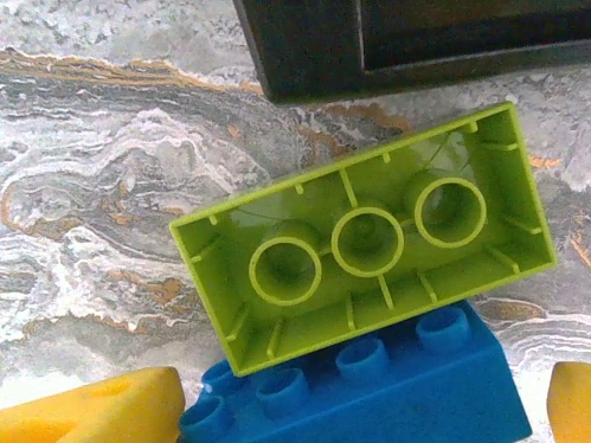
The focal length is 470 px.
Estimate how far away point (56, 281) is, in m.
0.105
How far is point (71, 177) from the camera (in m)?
0.101
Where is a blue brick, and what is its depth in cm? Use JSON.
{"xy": [370, 413], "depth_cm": 8.0}
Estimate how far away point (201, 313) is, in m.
0.108
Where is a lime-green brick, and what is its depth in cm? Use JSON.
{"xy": [359, 236], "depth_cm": 9.5}
